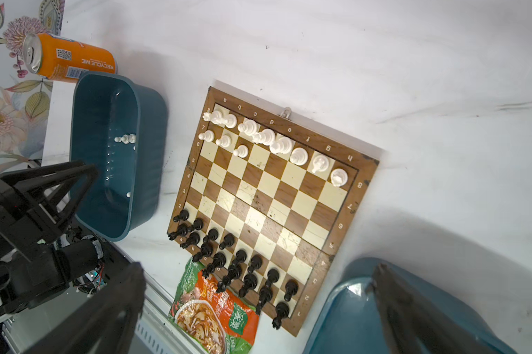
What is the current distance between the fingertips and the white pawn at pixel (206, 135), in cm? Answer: 24.9 cm
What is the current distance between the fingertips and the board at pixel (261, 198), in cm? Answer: 21.9 cm
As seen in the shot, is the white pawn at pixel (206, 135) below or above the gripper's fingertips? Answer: above
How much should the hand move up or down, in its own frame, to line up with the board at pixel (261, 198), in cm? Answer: 11.5 cm down
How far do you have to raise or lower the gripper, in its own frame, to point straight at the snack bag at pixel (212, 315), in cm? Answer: 30.4 cm down
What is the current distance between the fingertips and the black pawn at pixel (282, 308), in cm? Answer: 25.6 cm
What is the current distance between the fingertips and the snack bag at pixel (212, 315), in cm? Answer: 34.6 cm
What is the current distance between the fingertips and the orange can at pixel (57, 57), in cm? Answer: 42.7 cm
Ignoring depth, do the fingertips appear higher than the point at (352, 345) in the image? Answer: yes
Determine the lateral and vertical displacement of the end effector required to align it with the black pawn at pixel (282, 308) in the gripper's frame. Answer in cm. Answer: 3.4 cm right, 22.6 cm down
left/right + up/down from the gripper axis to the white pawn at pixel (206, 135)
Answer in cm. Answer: 6.9 cm left, 5.1 cm down
